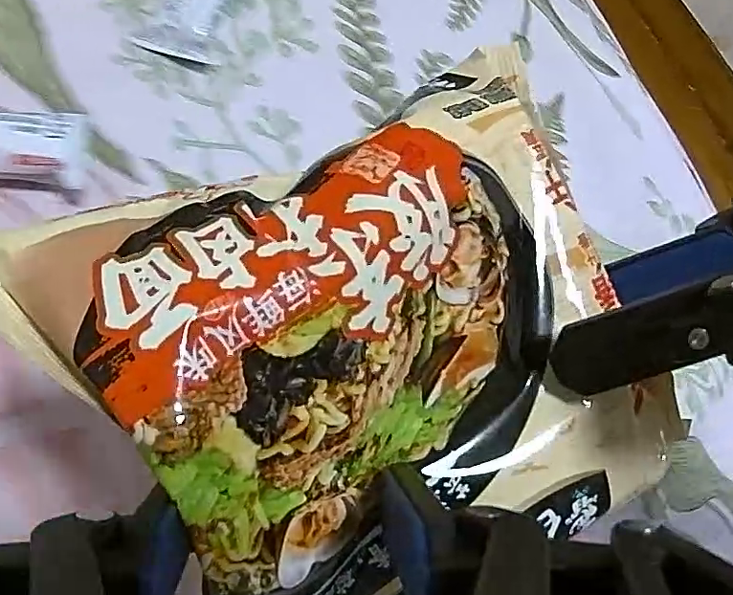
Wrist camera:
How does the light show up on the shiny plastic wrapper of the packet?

It makes bright white glare streaks on the wrapper.

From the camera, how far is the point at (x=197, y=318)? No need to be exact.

approximately 0.13 m

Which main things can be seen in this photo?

A noodle packet, dark gripper fingers, a leaf-patterned cloth and small white packets

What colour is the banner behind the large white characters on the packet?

Red-orange

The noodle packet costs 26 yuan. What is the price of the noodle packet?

26 yuan

